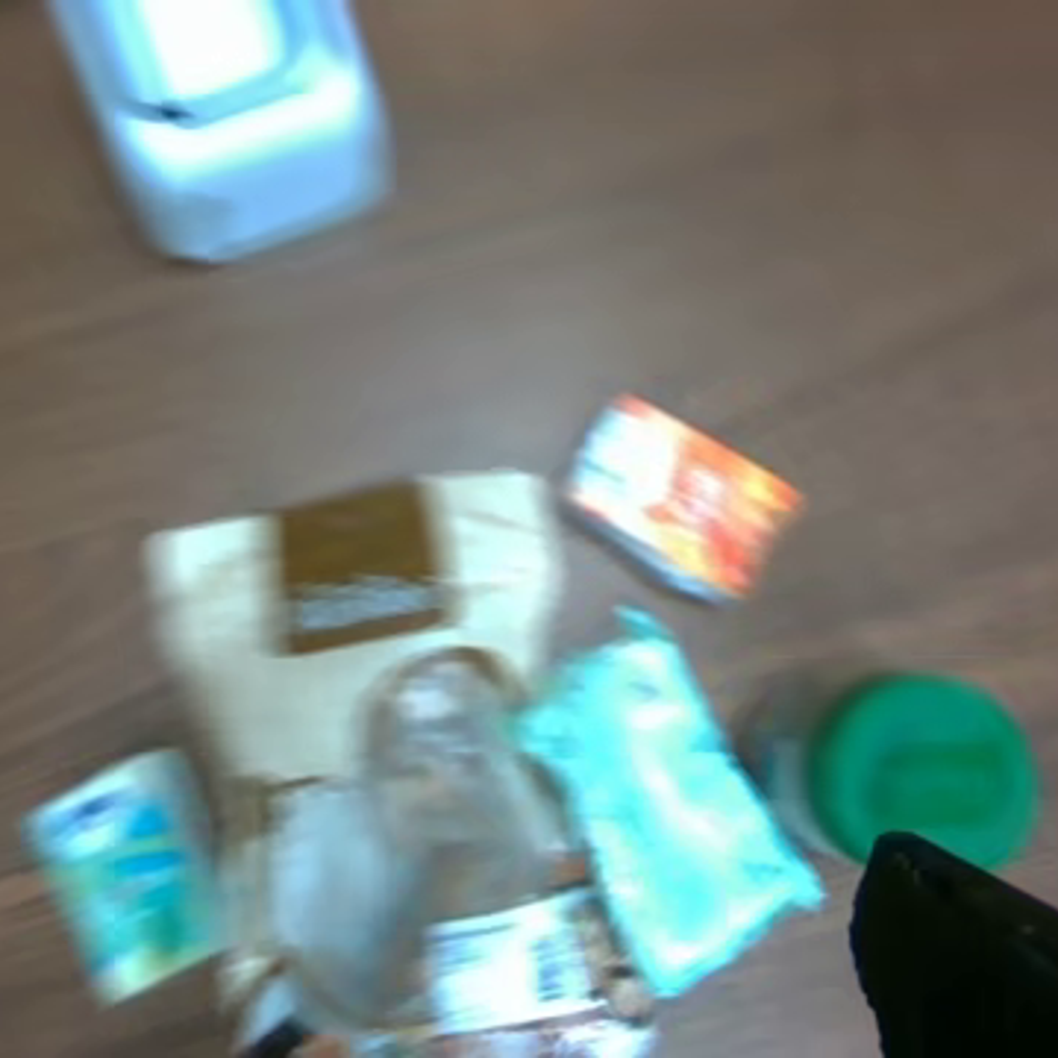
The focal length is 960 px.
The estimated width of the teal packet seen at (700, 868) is 0.063 metres.
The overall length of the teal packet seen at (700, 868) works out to 0.118 metres.
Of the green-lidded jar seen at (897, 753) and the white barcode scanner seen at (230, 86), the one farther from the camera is the white barcode scanner.
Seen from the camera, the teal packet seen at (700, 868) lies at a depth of 0.347 metres.
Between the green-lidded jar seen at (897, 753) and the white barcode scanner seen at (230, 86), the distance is 0.324 metres.
